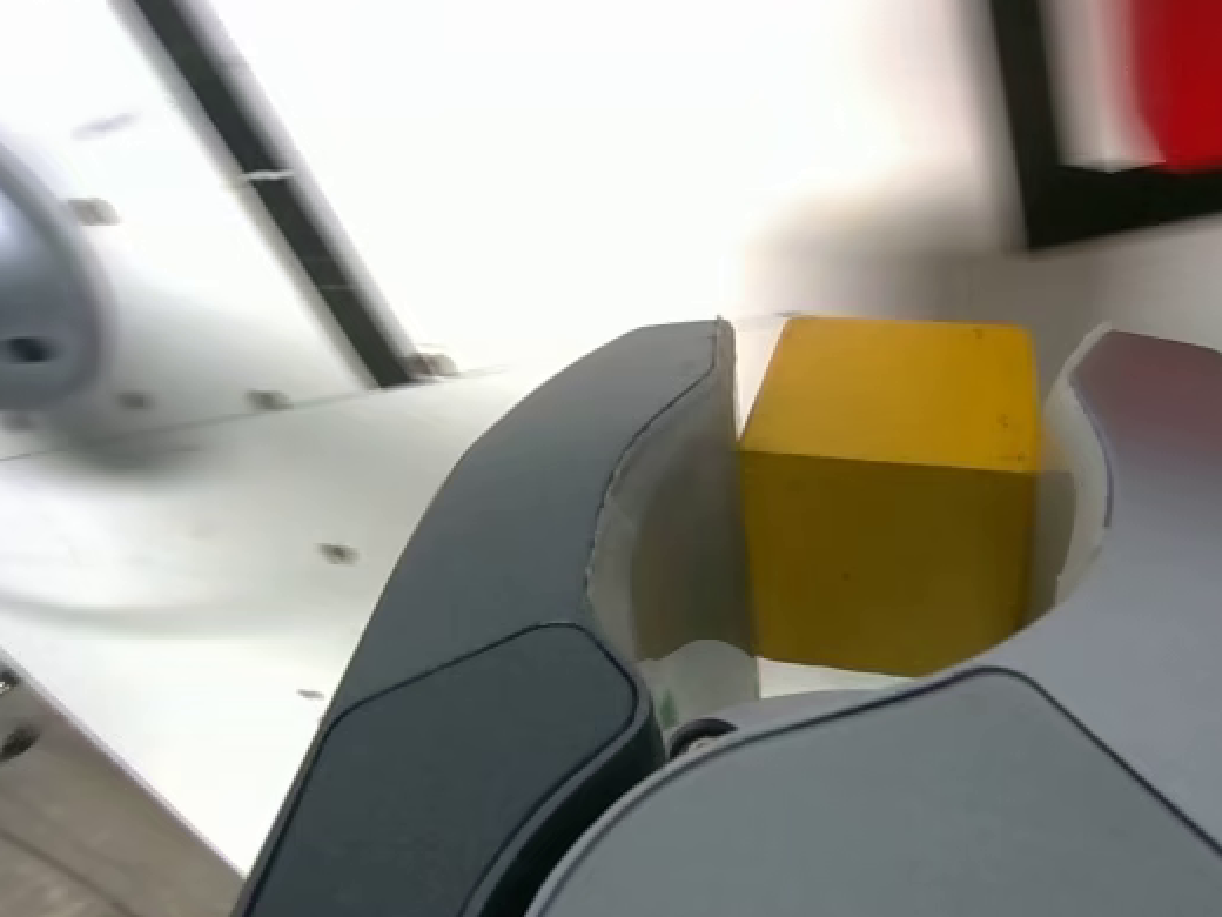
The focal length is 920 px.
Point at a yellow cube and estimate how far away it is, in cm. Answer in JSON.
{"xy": [877, 572], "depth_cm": 12.0}
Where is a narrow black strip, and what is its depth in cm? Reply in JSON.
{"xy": [304, 224], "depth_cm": 24.5}
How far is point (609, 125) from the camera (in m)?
0.213
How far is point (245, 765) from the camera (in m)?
0.441
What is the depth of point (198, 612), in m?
0.368
